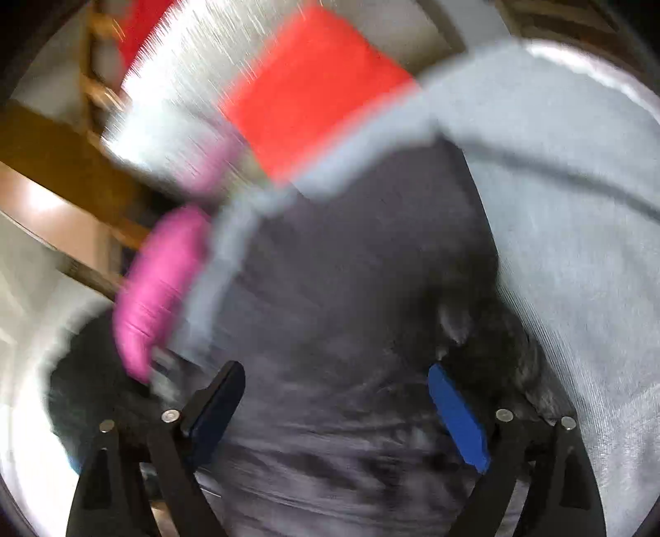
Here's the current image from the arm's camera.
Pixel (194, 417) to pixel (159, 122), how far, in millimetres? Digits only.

850

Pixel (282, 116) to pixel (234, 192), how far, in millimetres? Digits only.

445

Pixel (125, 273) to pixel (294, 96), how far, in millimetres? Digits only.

928

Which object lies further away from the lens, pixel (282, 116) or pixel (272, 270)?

pixel (282, 116)

